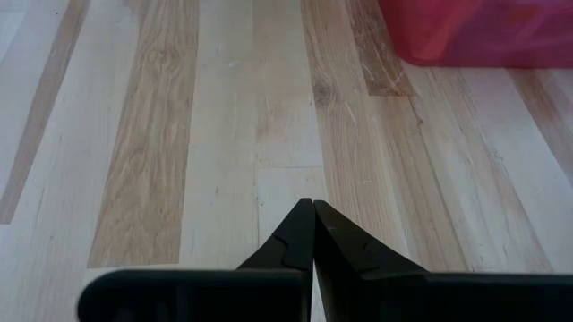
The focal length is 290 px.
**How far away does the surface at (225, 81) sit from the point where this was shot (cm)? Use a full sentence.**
Seen from the camera, the surface at (225, 81) lies at a depth of 21.7 centimeters.

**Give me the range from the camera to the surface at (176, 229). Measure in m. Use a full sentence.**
The camera is separated from the surface at (176, 229) by 0.165 meters.

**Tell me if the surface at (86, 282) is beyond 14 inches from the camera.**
no

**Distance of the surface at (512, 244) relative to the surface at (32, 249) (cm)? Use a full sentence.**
The segment joining the surface at (32, 249) and the surface at (512, 244) has a length of 27.5 centimeters.

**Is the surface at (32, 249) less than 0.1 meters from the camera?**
no

